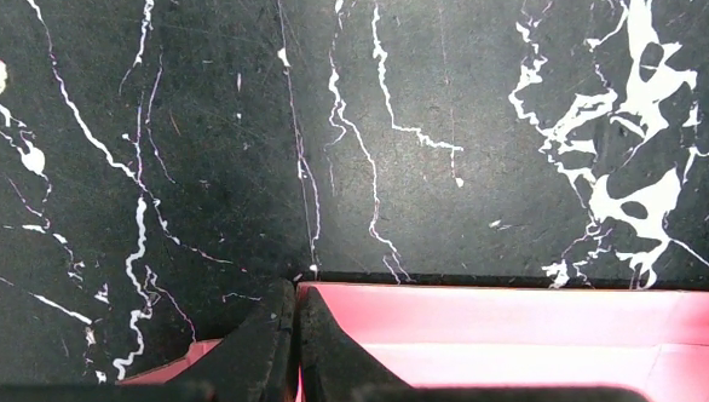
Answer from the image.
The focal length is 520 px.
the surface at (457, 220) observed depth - 15.4cm
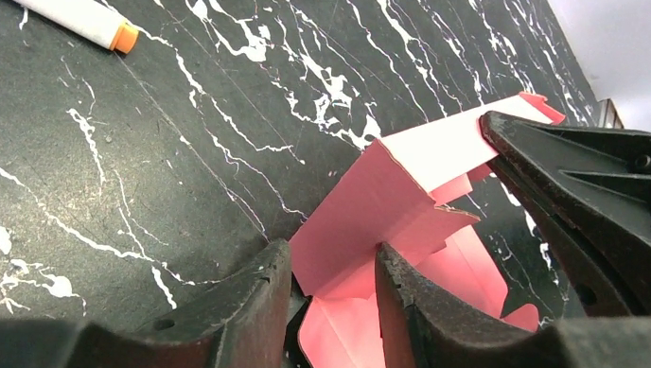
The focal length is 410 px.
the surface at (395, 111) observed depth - 26.7cm
